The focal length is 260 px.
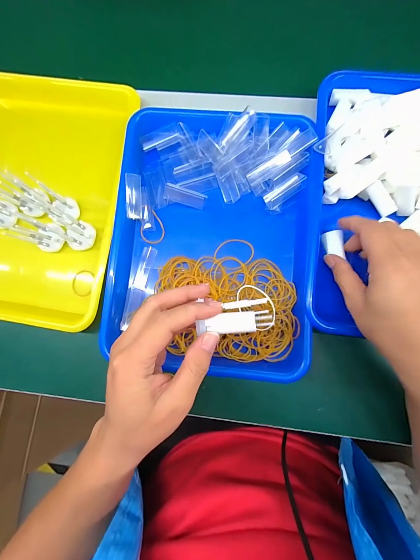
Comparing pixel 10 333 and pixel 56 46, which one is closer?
pixel 10 333

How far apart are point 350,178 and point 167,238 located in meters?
0.237

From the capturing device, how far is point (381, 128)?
308 mm

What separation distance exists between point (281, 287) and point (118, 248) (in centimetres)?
21.0

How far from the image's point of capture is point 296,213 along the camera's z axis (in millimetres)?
326

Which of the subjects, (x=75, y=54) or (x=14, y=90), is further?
(x=75, y=54)

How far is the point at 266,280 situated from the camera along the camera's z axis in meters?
0.323

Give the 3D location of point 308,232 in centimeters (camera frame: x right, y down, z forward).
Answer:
(11.9, -5.7, 30.7)

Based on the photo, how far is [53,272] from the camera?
515 mm

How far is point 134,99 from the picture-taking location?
343mm

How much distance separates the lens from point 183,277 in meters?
0.325

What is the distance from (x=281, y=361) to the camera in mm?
310

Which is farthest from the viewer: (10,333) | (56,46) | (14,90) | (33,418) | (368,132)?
(33,418)

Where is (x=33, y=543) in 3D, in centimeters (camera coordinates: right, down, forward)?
(-17.4, 25.9, 25.1)

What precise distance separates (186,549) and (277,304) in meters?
0.262

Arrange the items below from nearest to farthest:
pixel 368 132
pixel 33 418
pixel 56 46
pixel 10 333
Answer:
pixel 368 132
pixel 10 333
pixel 56 46
pixel 33 418

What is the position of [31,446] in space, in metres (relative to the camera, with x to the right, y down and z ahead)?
(-0.473, 0.443, 0.677)

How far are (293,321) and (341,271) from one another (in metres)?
0.080

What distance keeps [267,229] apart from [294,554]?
1.084 ft

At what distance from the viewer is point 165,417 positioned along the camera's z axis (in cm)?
21.3

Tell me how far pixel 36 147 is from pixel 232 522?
1.973ft

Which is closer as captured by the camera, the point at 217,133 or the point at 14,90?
the point at 217,133

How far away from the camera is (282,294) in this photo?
12.55 inches
